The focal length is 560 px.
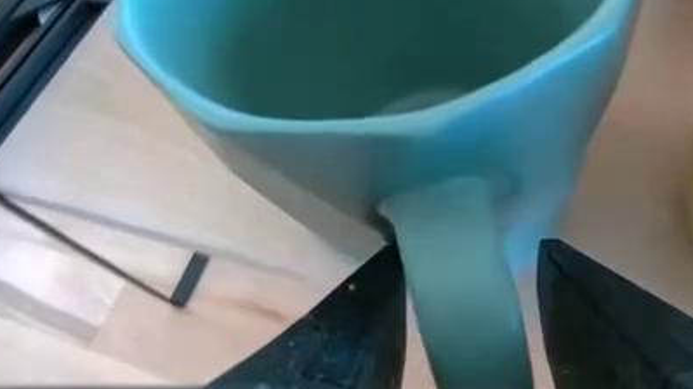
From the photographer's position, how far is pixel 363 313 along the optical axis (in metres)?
0.075

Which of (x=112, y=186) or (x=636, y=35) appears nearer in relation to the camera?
(x=636, y=35)

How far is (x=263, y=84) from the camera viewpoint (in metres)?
0.137

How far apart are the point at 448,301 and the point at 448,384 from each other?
0.47 inches

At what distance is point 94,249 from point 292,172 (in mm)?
339

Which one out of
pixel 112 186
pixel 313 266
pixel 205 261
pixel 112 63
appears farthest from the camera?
pixel 205 261

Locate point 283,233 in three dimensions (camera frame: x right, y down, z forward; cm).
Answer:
(-1.9, 1.2, 17.9)

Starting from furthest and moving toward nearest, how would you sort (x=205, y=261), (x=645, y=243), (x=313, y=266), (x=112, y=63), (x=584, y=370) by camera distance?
(x=205, y=261), (x=112, y=63), (x=313, y=266), (x=645, y=243), (x=584, y=370)

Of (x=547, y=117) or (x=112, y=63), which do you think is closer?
(x=547, y=117)

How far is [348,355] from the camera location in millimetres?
64

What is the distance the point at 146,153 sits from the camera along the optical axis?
0.689 feet

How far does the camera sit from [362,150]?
77mm

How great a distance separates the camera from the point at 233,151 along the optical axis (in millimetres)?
88

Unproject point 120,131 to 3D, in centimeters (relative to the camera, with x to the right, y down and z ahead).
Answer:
(-8.2, -2.4, 21.8)

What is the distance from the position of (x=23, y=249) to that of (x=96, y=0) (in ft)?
0.746

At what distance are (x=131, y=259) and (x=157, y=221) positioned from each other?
0.652ft

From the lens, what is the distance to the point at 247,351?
1.070 feet

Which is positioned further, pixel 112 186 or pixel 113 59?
pixel 113 59

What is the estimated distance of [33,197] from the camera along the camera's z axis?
0.215m

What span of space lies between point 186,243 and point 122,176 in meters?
0.038

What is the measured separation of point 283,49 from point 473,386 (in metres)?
0.094

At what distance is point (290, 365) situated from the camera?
63 millimetres

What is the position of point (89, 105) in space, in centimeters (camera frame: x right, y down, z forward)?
(-9.8, -3.5, 22.9)
